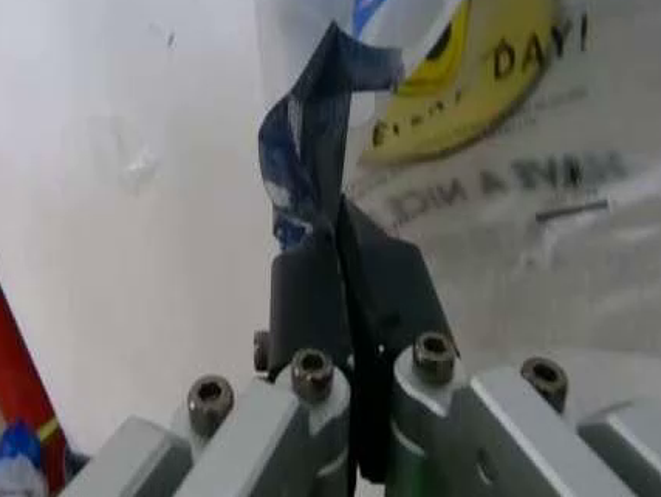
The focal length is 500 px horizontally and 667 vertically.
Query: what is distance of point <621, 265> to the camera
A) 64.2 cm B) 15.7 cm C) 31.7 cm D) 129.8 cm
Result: C
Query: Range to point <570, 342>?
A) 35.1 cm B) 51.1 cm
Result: A
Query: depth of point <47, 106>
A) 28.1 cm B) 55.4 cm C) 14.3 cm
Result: B
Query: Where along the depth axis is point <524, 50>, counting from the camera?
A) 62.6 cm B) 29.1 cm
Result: B
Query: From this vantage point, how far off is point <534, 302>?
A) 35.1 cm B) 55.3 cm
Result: A
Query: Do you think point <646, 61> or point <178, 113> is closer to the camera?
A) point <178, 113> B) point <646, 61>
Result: B
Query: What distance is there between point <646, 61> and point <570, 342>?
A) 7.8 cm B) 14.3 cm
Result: B
